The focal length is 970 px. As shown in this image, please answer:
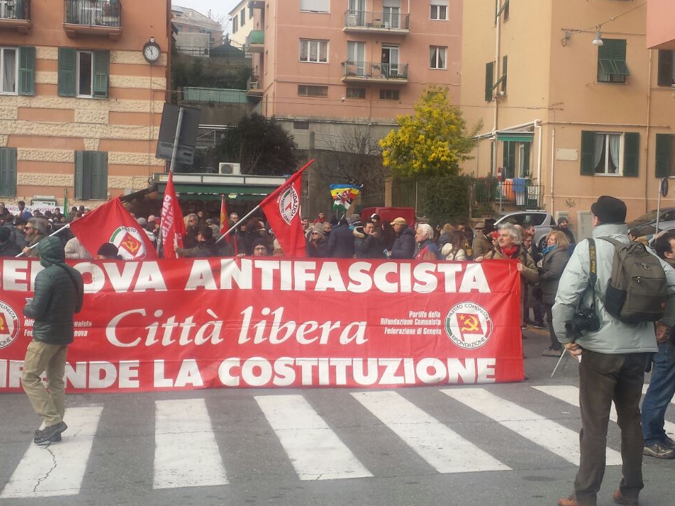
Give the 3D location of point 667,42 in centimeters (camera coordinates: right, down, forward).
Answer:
(823, -526, 2402)

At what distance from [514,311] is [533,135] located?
2612 cm

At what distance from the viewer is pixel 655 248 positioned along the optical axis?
8568 millimetres

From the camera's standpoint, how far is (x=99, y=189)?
1227 inches

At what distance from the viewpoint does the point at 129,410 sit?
950 cm

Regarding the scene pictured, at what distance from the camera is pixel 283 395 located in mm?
10307

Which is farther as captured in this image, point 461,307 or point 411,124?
point 411,124

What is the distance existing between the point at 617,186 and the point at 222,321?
28.4m

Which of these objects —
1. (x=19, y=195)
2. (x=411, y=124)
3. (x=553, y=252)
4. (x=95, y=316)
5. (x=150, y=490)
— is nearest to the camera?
(x=150, y=490)

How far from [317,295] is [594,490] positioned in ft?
17.9

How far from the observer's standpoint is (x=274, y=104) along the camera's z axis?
54329 mm

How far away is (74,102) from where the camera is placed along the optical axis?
30.7 metres

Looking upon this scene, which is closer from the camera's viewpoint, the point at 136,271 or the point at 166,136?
the point at 136,271

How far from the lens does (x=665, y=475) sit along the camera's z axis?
23.2 ft

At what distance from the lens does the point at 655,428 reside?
25.2 ft

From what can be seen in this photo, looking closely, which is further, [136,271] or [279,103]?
[279,103]

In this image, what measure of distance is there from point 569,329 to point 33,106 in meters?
27.3

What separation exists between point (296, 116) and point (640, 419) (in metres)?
49.0

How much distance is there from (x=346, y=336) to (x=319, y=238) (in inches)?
254

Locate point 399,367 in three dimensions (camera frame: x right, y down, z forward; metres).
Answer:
(0.71, 1.30, 11.02)

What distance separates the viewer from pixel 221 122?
196 ft

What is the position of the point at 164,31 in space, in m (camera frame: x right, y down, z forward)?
(-5.59, -7.15, 31.05)

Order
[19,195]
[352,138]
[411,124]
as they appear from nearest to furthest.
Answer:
[19,195] < [411,124] < [352,138]
